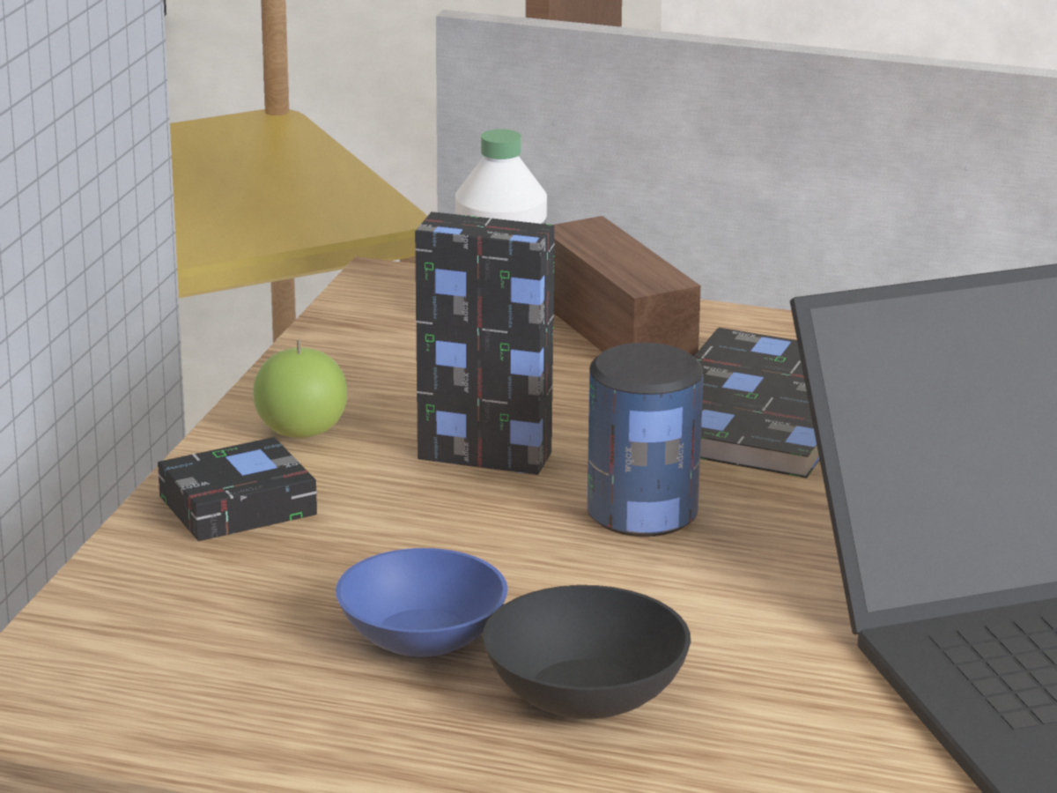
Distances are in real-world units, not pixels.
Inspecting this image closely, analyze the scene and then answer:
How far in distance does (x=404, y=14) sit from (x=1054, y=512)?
3390 millimetres

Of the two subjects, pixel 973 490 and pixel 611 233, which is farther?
pixel 611 233

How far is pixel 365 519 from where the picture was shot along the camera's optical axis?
183.1 centimetres

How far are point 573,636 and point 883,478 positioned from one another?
21.6 centimetres

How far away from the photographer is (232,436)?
194.2 centimetres

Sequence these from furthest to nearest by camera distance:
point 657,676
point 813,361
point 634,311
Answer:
point 634,311
point 813,361
point 657,676

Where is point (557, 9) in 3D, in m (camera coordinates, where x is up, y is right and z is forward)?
(0.537, 0.040, 3.832)

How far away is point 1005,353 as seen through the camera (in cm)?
173.8

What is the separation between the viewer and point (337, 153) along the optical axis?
301.2 centimetres

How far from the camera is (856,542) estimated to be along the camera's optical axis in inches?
66.50

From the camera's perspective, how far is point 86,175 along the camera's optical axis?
2.12m

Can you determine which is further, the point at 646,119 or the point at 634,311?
the point at 646,119

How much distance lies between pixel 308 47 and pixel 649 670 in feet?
10.81

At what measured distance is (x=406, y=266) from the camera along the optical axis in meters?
2.23

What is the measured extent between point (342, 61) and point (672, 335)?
109.75 inches

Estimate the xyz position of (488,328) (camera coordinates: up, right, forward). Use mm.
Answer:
(46, -27, 1854)

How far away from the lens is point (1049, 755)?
5.102ft
